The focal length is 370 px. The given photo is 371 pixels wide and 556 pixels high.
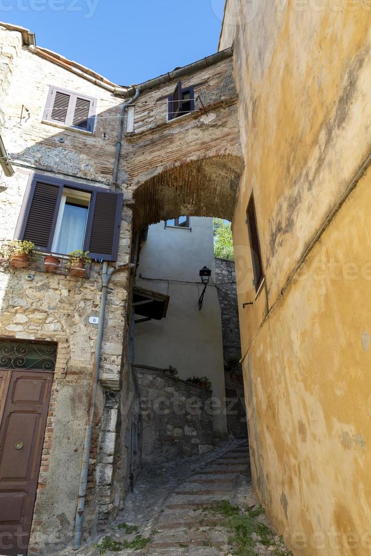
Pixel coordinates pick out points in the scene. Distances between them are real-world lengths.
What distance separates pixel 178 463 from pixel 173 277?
5972 mm

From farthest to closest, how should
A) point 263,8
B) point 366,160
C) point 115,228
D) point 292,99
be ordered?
point 115,228
point 263,8
point 292,99
point 366,160

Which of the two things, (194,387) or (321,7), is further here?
(194,387)

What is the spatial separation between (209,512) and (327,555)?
2.64 meters

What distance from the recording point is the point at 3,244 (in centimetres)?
586

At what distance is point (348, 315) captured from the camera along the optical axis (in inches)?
104

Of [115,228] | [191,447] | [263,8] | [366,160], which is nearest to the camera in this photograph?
[366,160]

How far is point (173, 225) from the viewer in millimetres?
13852

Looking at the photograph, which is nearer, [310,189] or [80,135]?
[310,189]

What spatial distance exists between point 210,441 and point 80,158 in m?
7.38

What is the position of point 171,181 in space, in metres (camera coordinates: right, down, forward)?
(-0.30, -2.03, 7.67)

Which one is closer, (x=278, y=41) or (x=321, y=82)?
(x=321, y=82)

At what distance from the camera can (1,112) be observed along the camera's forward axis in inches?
272

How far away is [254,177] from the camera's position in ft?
19.2

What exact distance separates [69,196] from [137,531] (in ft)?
18.4

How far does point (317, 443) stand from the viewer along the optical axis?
322 centimetres

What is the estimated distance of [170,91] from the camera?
8641 mm

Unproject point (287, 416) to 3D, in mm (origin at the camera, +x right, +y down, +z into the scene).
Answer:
(1142, 1541, 4074)

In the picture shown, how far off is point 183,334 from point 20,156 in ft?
22.7

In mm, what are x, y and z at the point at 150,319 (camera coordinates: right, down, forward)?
(-1081, 1291, 11312)

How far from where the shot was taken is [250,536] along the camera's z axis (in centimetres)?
441

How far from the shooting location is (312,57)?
3445mm

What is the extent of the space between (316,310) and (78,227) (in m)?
4.95
